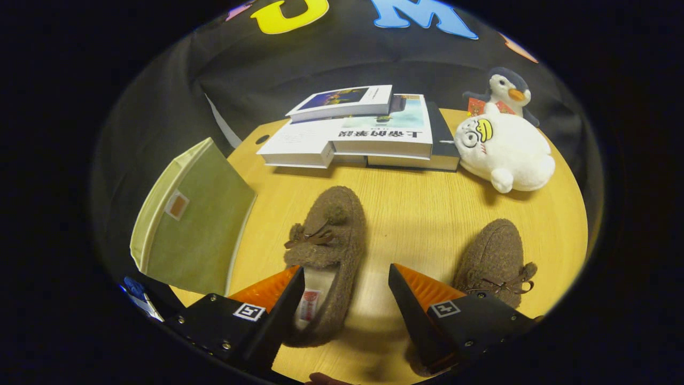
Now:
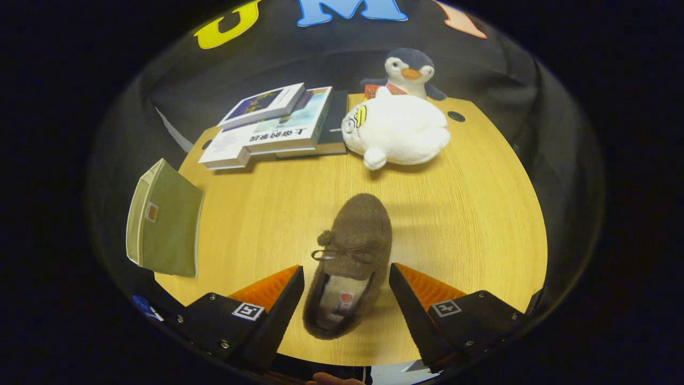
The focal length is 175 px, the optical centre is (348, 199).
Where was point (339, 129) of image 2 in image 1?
[450, 141]
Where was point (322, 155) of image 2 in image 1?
[427, 170]
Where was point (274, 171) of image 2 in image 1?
[364, 180]
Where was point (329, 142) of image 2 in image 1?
[442, 154]
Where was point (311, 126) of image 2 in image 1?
[427, 131]
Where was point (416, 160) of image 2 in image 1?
[534, 187]
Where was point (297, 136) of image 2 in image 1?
[413, 139]
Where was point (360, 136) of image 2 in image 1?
[487, 152]
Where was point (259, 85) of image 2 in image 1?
[332, 83]
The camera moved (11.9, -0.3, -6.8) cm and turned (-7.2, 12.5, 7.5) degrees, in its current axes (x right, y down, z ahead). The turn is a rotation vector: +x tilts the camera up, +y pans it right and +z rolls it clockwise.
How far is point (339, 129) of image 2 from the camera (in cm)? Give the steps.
Same point in image 1: (450, 141)
Lens distortion: too large to triangulate
Depth ≈ 33.2 cm
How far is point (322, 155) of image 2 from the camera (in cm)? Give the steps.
Same point in image 1: (427, 170)
Lens distortion: too large to triangulate
Depth ≈ 35.9 cm
